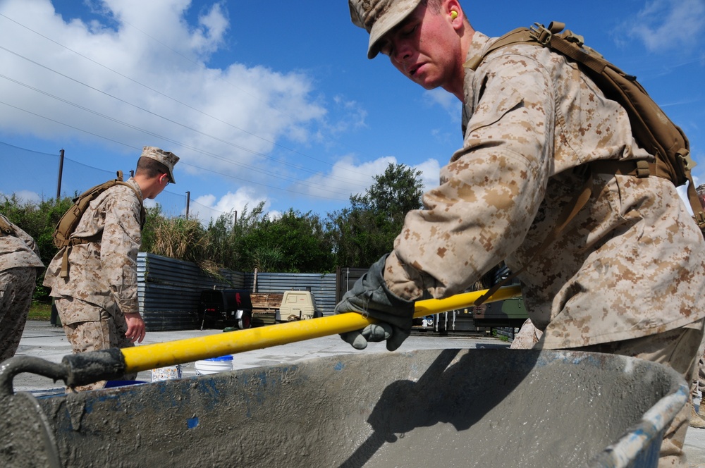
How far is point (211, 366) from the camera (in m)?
4.027
